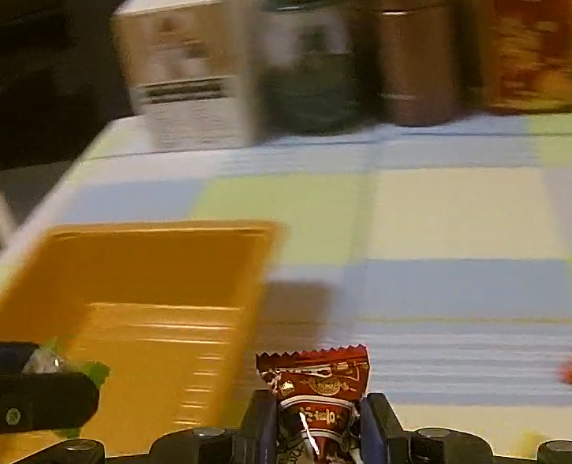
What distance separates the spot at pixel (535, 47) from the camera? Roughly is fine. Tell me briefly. Roughly 0.58 meters from the viewpoint.
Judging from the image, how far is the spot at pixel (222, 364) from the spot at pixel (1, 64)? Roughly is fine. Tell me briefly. Estimated: 0.83 meters.
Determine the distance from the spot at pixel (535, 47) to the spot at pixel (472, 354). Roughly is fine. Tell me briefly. Roughly 0.39 meters.
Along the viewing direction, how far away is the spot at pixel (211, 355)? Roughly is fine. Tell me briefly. Maybe 0.42 meters.
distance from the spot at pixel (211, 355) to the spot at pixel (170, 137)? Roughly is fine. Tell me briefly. Roughly 0.36 meters.
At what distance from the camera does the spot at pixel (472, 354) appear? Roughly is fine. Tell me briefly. Roughly 0.37 meters.
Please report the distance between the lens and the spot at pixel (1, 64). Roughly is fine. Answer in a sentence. It's about 0.91 meters away.
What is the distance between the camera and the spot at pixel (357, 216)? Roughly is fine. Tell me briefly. Estimated at 0.54 meters.
